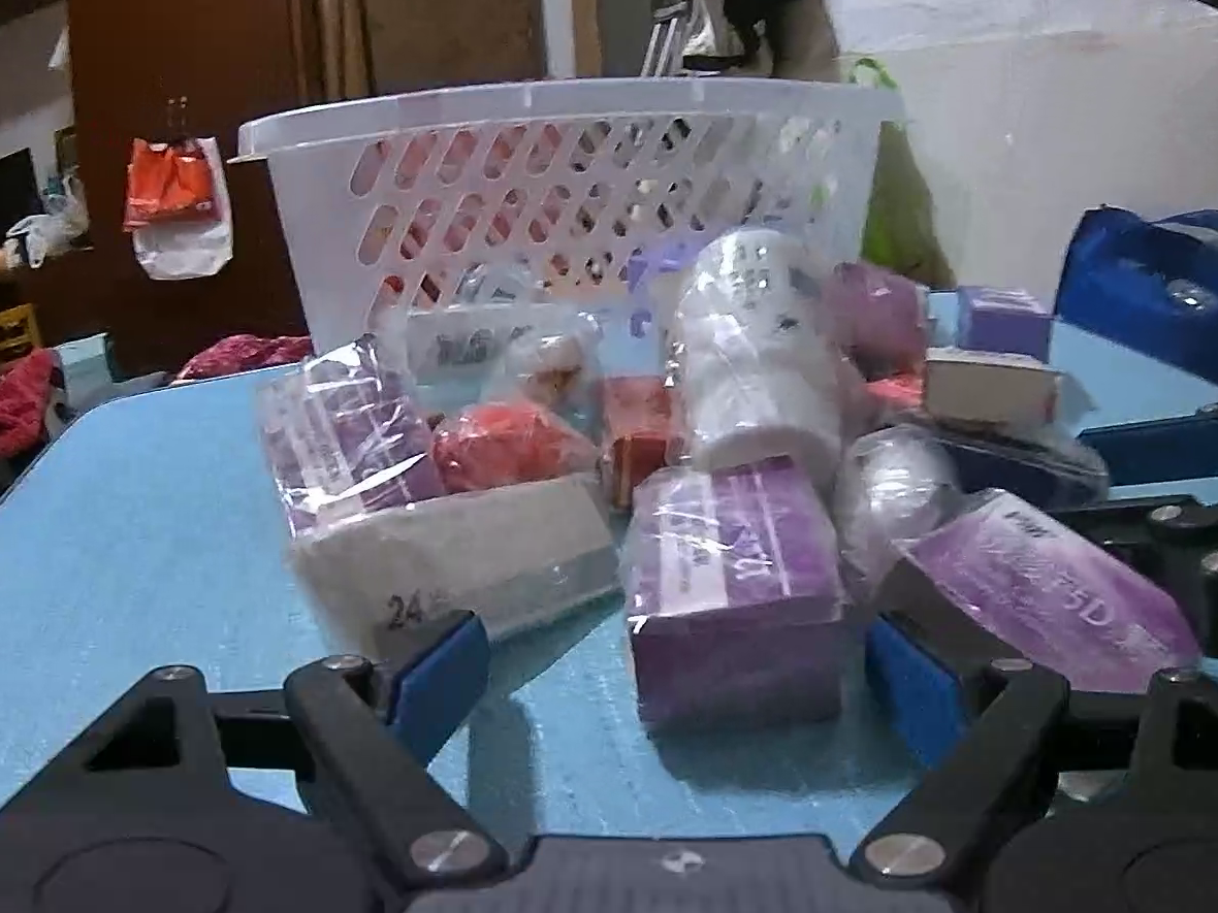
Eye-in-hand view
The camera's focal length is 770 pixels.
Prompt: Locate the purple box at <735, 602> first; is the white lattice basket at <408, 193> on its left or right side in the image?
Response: left

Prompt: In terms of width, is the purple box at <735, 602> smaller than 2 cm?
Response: Nope

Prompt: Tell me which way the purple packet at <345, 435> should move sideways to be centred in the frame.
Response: right

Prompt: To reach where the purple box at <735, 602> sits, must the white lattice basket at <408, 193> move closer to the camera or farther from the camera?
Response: closer

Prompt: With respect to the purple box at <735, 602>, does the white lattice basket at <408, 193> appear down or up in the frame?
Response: up

